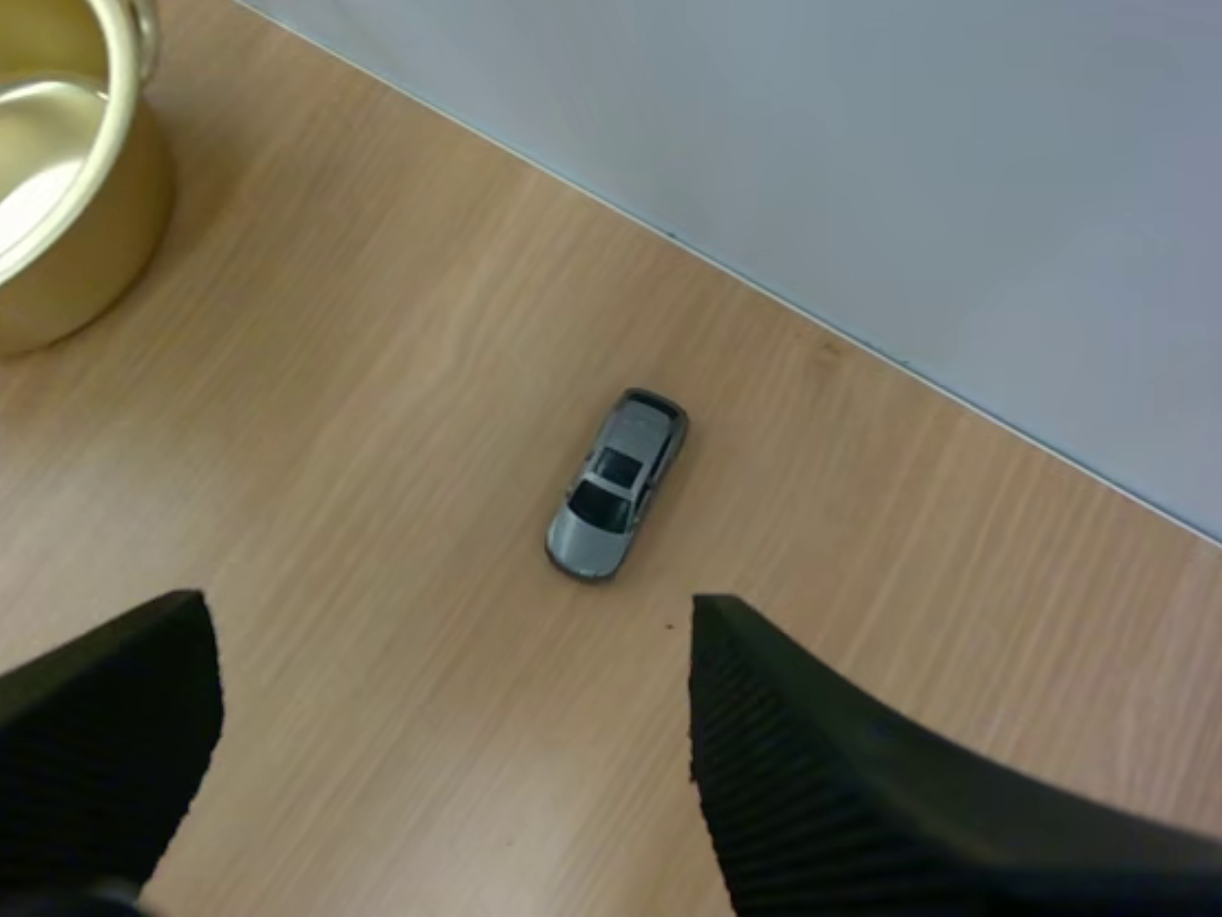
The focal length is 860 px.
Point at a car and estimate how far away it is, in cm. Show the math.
Position in the image: (640, 439)
Endpoints: (570, 575), (661, 397)
Size in the image = √((661 - 570)² + (575 - 397)²) = 200 px
Actual size ≈ 6.5 cm
Depth = focal length · actual size / size in the image = 860 · 6.5 / 200 = 27.9 cm
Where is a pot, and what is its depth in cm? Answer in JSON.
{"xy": [1, 151], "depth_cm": 35.7}
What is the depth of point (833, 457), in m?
0.30
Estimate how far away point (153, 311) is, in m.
0.33
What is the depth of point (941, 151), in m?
0.20
